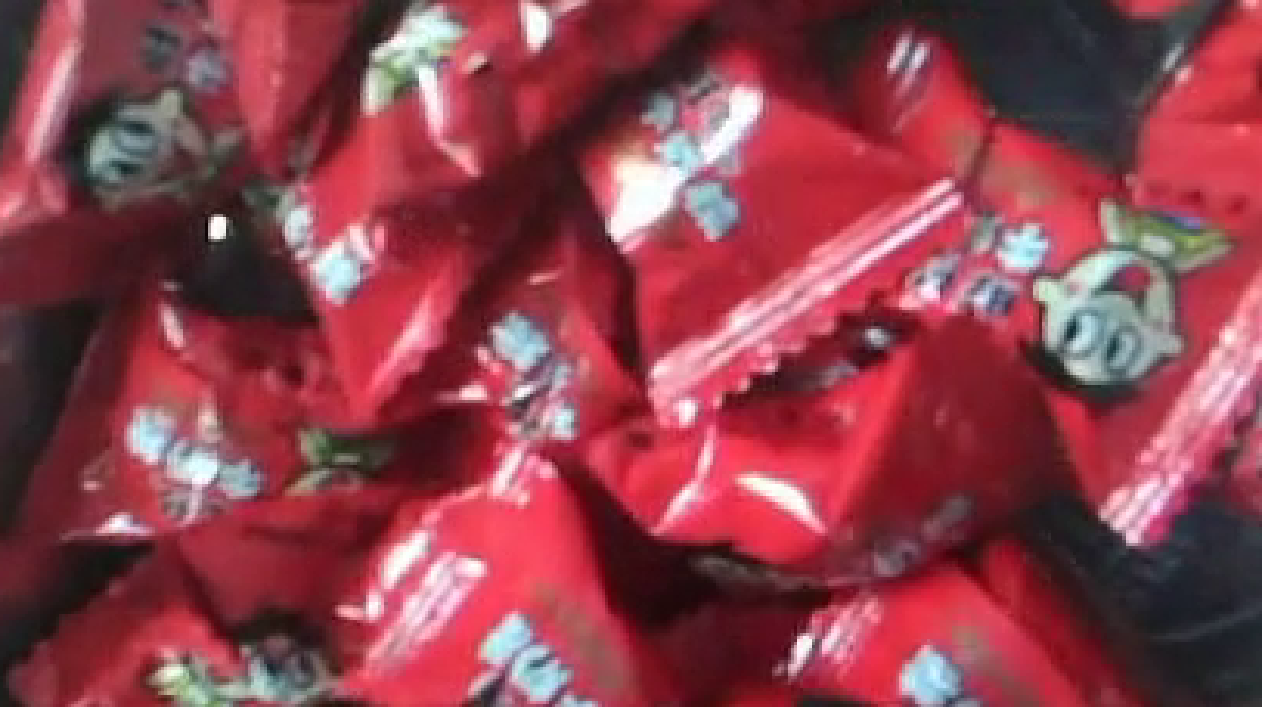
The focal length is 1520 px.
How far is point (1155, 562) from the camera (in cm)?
13.6
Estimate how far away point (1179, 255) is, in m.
0.12
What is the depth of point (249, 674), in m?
0.13
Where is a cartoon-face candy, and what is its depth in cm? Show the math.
Pixel: (1111, 327)
Edges: (1075, 385), (1157, 210)
Size in pixels = √((1157 − 1075)² + (385 − 210)²) = 193 px
True size ≈ 1.5 cm
Distance from the camera = focal length × true size / size in pixels = 1520 × 1.5 / 193 = 11.8 cm
